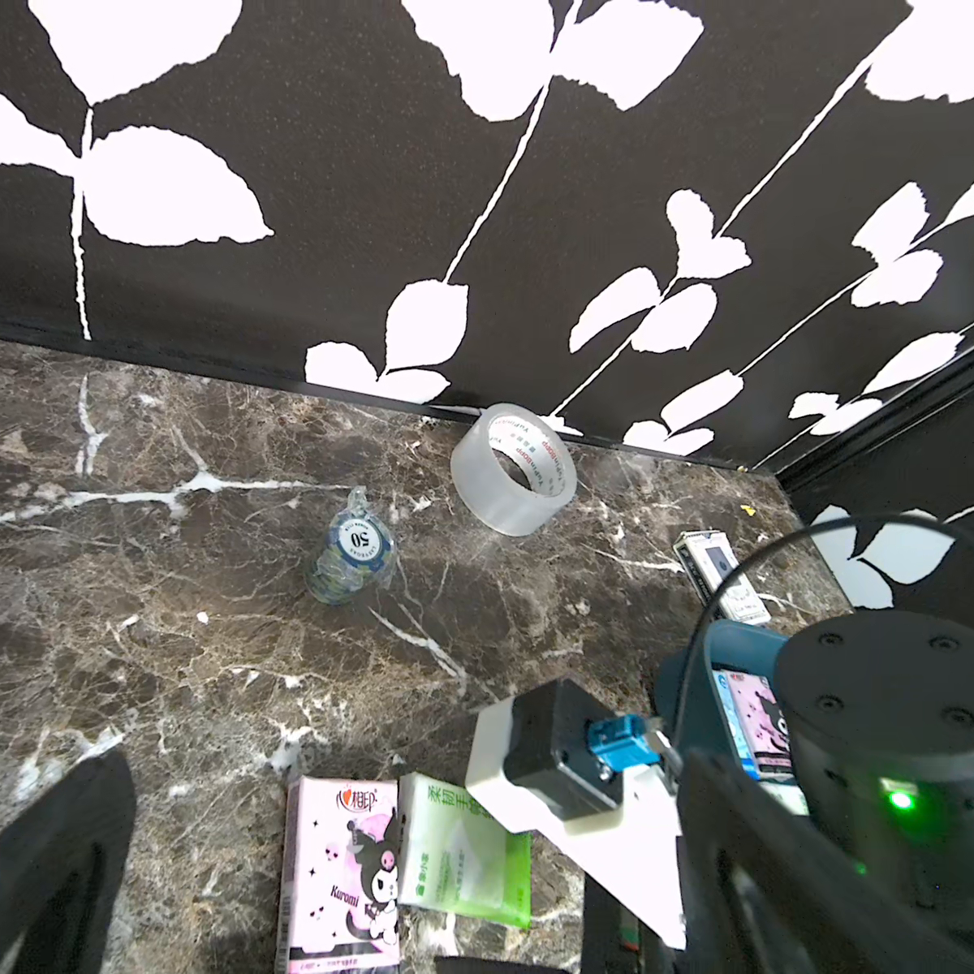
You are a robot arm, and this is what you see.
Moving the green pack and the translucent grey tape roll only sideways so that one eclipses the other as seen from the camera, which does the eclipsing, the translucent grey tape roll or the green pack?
the green pack
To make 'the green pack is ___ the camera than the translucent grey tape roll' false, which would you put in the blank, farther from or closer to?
farther from
